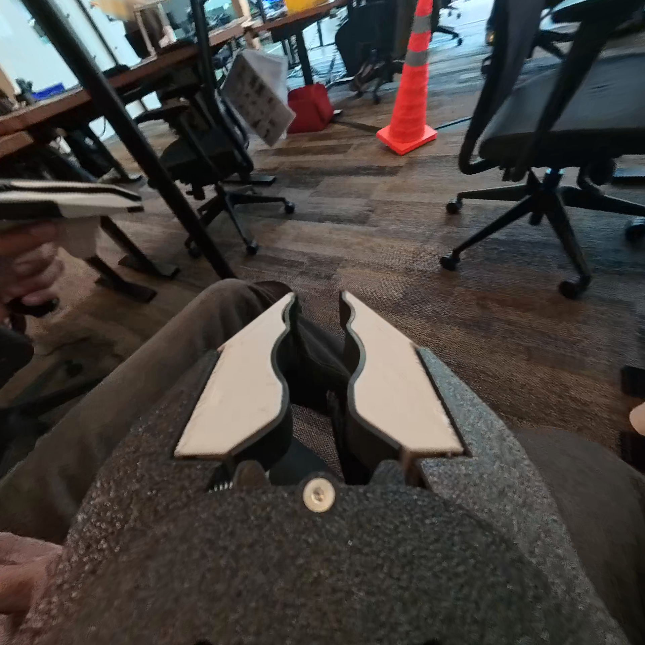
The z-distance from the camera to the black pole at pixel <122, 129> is 0.589m.
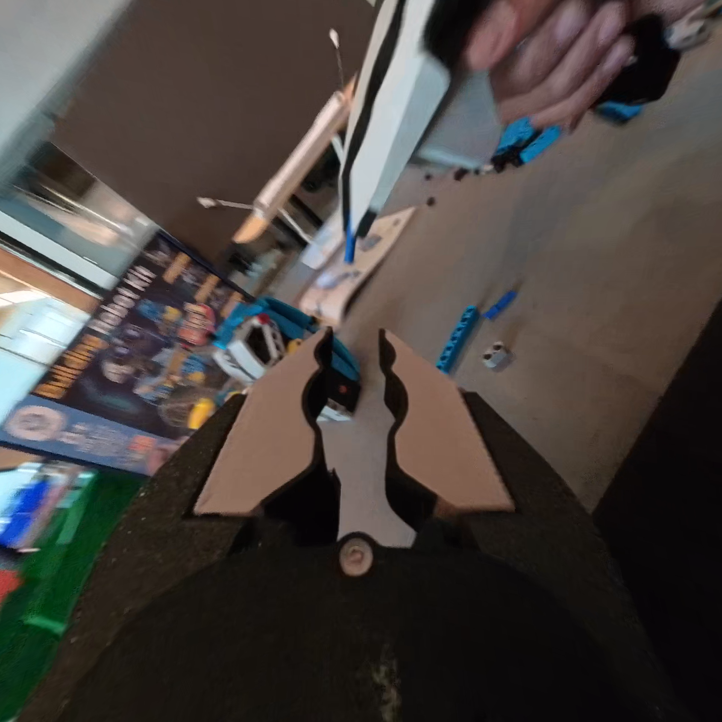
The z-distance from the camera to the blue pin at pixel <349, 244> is 0.145m.
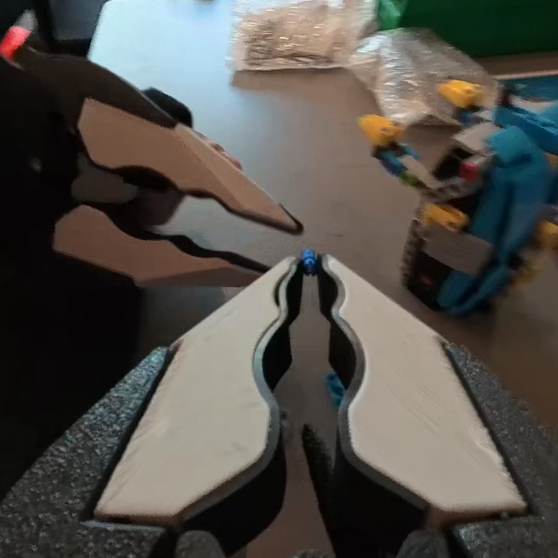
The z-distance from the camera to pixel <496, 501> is 0.060m.
